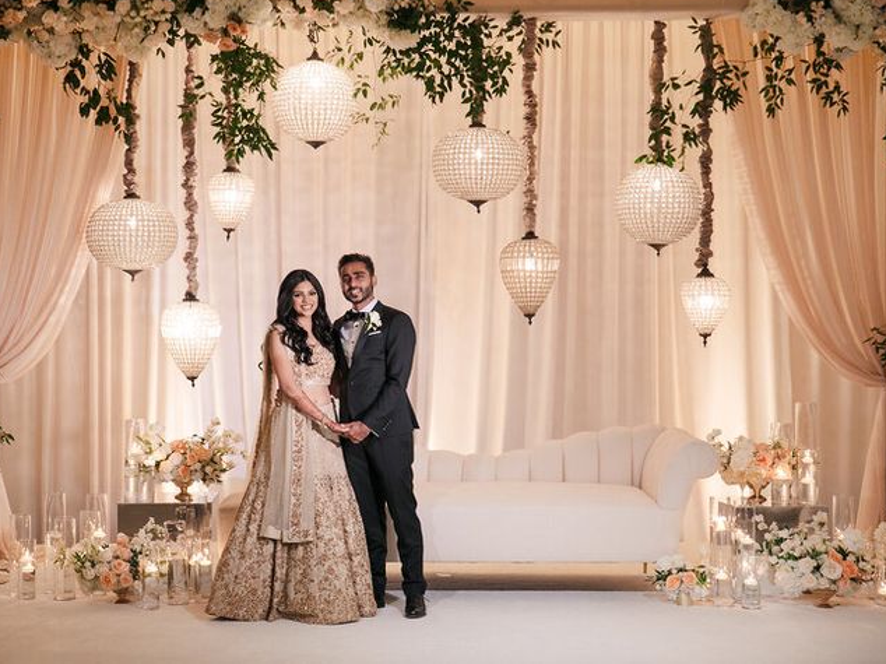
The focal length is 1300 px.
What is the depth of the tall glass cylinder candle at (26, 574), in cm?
611.3
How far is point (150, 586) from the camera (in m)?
5.93
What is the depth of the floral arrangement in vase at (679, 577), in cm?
599.2
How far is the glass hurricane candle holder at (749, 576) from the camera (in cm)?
585.5
